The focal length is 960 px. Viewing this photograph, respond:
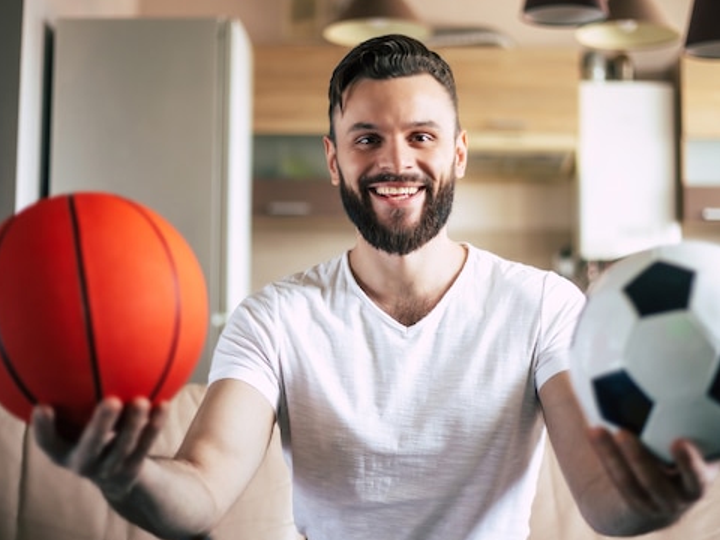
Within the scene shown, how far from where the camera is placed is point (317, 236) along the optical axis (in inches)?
222

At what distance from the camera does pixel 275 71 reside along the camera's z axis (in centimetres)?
524

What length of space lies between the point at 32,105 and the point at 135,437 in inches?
132

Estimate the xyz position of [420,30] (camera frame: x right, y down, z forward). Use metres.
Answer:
(0.28, -1.09, 4.33)

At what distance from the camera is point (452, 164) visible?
5.32 feet

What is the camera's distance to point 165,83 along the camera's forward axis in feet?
13.6

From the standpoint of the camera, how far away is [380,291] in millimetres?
1569

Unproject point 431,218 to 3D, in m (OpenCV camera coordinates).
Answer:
(0.12, -0.08, 1.56)

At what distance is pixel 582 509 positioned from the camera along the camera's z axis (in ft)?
4.20

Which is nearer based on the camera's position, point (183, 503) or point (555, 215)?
point (183, 503)

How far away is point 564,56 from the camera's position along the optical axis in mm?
5188

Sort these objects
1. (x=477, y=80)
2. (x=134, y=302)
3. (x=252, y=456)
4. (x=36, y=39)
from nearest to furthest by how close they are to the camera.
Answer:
(x=134, y=302) → (x=252, y=456) → (x=36, y=39) → (x=477, y=80)

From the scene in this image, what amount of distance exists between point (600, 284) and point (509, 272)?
510 mm

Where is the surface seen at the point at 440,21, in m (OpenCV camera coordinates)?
(0.47, -1.45, 5.57)

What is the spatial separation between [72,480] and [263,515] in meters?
0.35

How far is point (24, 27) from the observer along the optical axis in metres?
3.81

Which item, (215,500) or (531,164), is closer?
(215,500)

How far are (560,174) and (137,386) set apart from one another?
487 cm

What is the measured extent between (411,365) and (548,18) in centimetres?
224

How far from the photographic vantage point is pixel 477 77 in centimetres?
521

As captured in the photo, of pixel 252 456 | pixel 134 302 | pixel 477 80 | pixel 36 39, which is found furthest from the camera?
pixel 477 80

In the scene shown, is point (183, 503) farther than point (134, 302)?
Yes

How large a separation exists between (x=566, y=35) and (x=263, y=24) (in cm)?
178
